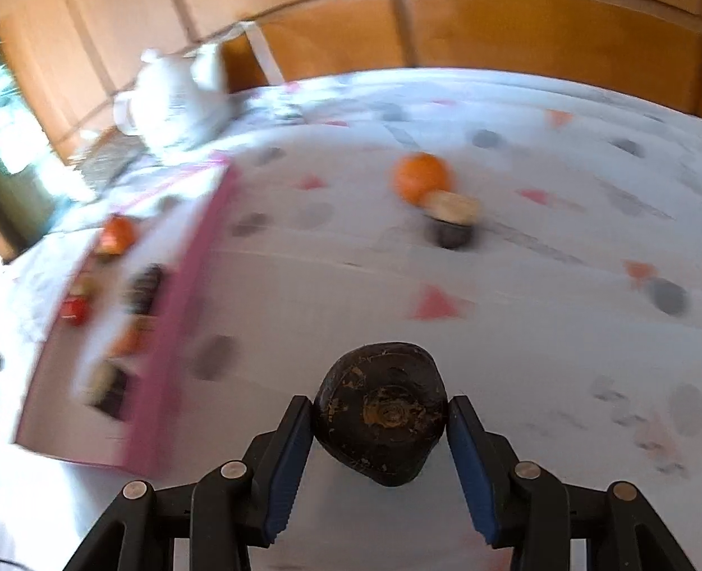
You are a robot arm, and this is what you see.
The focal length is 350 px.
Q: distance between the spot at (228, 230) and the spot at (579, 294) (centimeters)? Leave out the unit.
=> 25.9
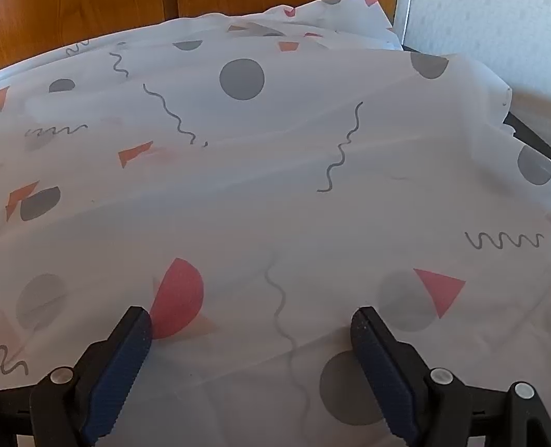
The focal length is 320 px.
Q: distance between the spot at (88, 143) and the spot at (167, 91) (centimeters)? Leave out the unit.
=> 6.9
